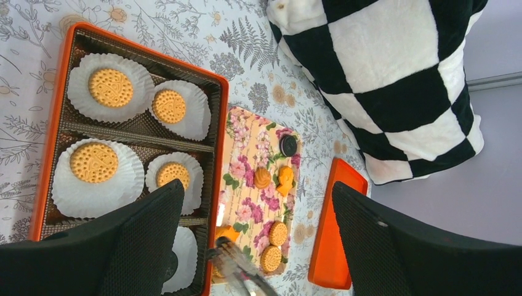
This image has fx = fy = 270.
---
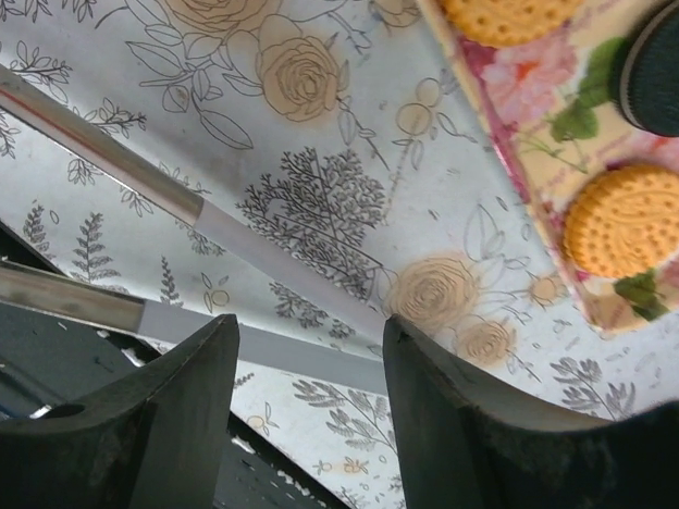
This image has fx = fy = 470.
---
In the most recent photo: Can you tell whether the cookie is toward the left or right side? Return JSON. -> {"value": "right"}
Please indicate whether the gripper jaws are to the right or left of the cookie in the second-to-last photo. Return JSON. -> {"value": "right"}
